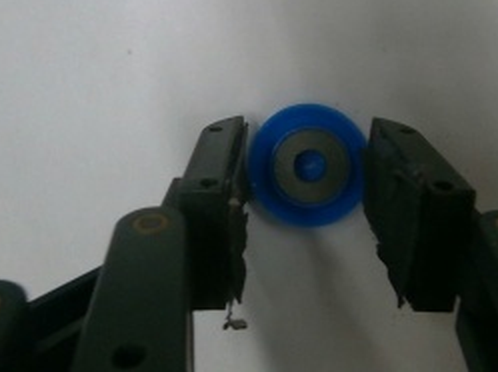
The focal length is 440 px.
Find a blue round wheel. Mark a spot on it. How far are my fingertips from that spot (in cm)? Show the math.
Where the fingertips would meet: at (297, 156), depth ≈ 11.2 cm
Blue round wheel: at (309, 143), depth ≈ 8.8 cm
Ahead = object depth − fingertip depth = 8.8 − 11.2 = -2.4 cm
Right of the fingertips ≈ 0.0 cm
Down from the fingertips ≈ -0.4 cm
Total distance = √(ahead² + right² + down²) = √((-2.4)² + 0.0² + (-0.4)²) = 2.4 cm
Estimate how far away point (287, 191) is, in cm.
8.9
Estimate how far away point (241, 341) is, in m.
0.112
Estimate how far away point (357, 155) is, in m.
0.091
